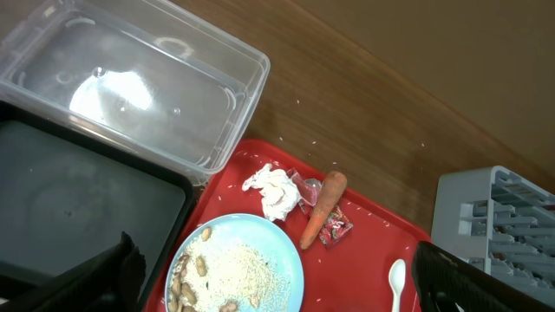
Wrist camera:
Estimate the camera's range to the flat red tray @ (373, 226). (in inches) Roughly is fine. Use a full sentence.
As far as I can tell, the flat red tray @ (373, 226) is 19 inches from the camera.

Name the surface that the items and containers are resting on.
They rest on a brown, wood-look surface.

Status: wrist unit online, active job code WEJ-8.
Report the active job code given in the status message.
The active job code is WEJ-8.

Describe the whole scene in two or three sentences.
A red tray holds a light blue plate with peanuts and pale grains, along with a carrot, a crumpled white tissue, some clear and red wrappers and a white plastic spoon. To the left are a clear plastic container and a dark rectangular tray, and a grey slotted plastic rack or basket stands on the right. Dark gripper fingers reach in from the lower corners.

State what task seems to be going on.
A gripper appears to be clearing or sorting food and rubbish from a tray.

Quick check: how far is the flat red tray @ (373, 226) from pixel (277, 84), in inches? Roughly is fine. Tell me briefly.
The flat red tray @ (373, 226) and pixel (277, 84) are 12 inches apart.

